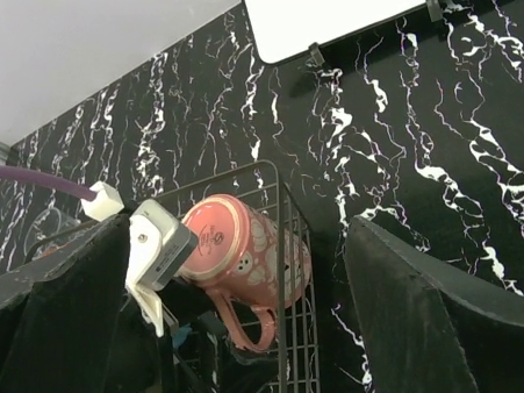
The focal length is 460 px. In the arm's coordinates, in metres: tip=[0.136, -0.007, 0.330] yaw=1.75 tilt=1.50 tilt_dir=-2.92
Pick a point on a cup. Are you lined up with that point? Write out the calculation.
Cup: pixel (231, 264)
Where the gripper would land, going straight down: (472, 378)
Offset right in the image ≈ -0.132 m
Offset up in the image ≈ 0.083 m
Image right, in the arm's axes = (cos(yaw), sin(yaw)) = (cos(1.75), sin(1.75)) = (-0.178, 0.984)
Image up, in the arm's axes = (-sin(yaw), cos(yaw)) = (-0.984, -0.178)
Move = offset right × image right + offset up × image up = -0.132 × (-0.178, 0.984) + 0.083 × (-0.984, -0.178) = (-0.058, -0.145) m
Goal = tip + move = (0.136, -0.007) + (-0.058, -0.145) = (0.078, -0.152) m
Length of the move = √((-0.058)² + (-0.145)²) = 0.156 m
Lined up (within 0.02 m)? 0.156 ≥ 0.02, so no
